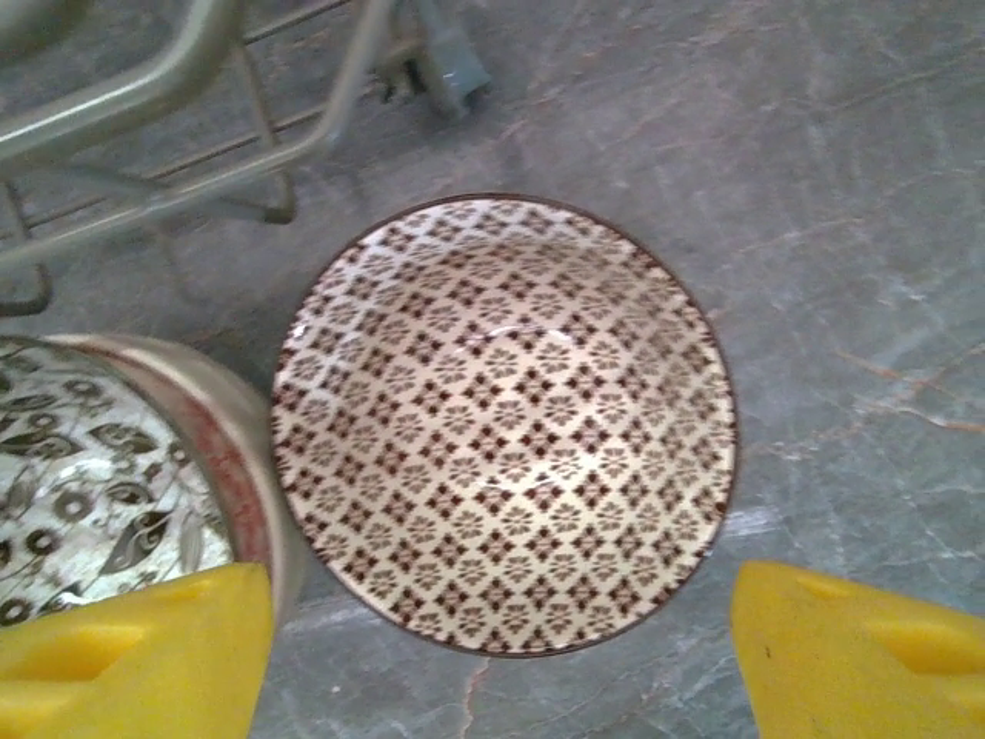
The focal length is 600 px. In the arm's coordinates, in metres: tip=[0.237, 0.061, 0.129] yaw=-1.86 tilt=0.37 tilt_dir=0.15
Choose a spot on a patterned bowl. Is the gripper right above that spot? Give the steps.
Patterned bowl: pixel (504, 411)
Where the gripper would land: (553, 434)
Offset right in the image ≈ -0.016 m
Offset up in the image ≈ 0.007 m
Image right, in the arm's axes = (cos(yaw), sin(yaw)) = (cos(-1.86), sin(-1.86)) = (-0.285, -0.958)
Image up, in the arm's axes = (-sin(yaw), cos(yaw)) = (0.958, -0.285)
Move = offset right · image right + offset up · image up = -0.016 · (-0.285, -0.958) + 0.007 · (0.958, -0.285) = (0.011, 0.013) m
New position = tip + move = (0.237, 0.061) + (0.011, 0.013) = (0.248, 0.074) m
Distance to move = √(0.011² + 0.013²) = 0.017 m
Lined up (within 0.02 m)? 0.017 < 0.02, so yes
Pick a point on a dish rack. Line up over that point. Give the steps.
Dish rack: pixel (408, 42)
Where the gripper would land: (553, 434)
Offset right in the image ≈ -0.041 m
Offset up in the image ≈ 0.117 m
Image right, in the arm's axes = (cos(yaw), sin(yaw)) = (cos(-1.86), sin(-1.86)) = (-0.285, -0.958)
Image up, in the arm's axes = (-sin(yaw), cos(yaw)) = (0.958, -0.285)
Move = offset right · image right + offset up · image up = -0.041 · (-0.285, -0.958) + 0.117 · (0.958, -0.285) = (0.124, 0.006) m
New position = tip + move = (0.237, 0.061) + (0.124, 0.006) = (0.361, 0.067) m
Distance to move = √(0.124² + 0.006²) = 0.124 m
Lined up to begin with (within 0.02 m)? 0.124 ≥ 0.02, so no
